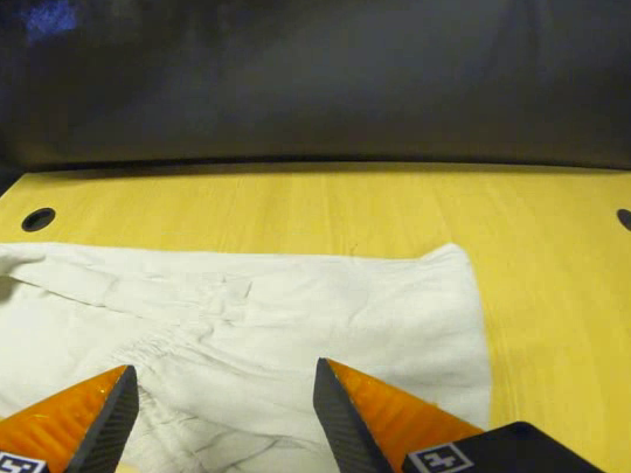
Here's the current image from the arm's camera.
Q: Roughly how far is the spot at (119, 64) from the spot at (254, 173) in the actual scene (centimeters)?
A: approx 26.3 centimeters
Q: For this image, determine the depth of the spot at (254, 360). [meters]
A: Estimated at 0.306 meters.
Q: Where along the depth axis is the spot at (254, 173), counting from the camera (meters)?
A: Its depth is about 0.543 meters.
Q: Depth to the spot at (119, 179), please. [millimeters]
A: Estimated at 552 millimeters.
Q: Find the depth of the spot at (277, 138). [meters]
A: I'd say 0.466 meters.
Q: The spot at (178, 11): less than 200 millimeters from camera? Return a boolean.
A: False
